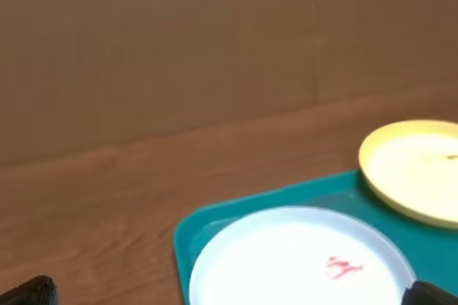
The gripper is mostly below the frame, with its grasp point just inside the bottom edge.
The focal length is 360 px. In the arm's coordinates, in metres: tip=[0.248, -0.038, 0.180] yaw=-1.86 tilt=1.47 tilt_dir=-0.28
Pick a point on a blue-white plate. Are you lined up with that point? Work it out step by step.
Blue-white plate: at (302, 284)
Spot straight below the gripper: below the image
Offset right in the image ≈ 0.046 m
Offset up in the image ≈ 0.154 m
Image right, in the arm's axes = (cos(yaw), sin(yaw)) = (cos(-1.86), sin(-1.86)) = (-0.285, -0.958)
Image up, in the arm's axes = (-sin(yaw), cos(yaw)) = (0.958, -0.285)
Move = offset right × image right + offset up × image up = 0.046 × (-0.285, -0.958) + 0.154 × (0.958, -0.285) = (0.134, -0.088) m
Target = tip + move = (0.248, -0.038) + (0.134, -0.088) = (0.382, -0.126) m
Distance to move = √(0.134² + (-0.088)²) = 0.160 m
Lined up (within 0.02 m)? 0.160 ≥ 0.02, so no
